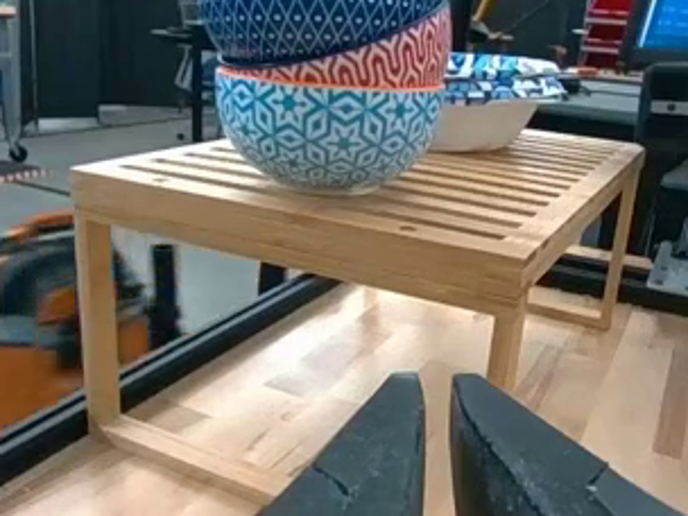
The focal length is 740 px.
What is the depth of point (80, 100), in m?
5.137
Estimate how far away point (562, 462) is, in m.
0.076
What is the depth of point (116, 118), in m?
5.591
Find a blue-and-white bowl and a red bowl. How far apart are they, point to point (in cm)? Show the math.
Blue-and-white bowl: pixel (331, 141), depth: about 32.8 cm
Red bowl: pixel (401, 62), depth: about 32.5 cm
Gap in the image plane: about 4.7 cm
Depth gap = 32.8 - 32.5 = 0.3 cm
Straight-line distance = sqrt(gap in the image plane^2 + depth gap^2) = sqrt(4.7^2 + 0.3^2) = 4.7 cm
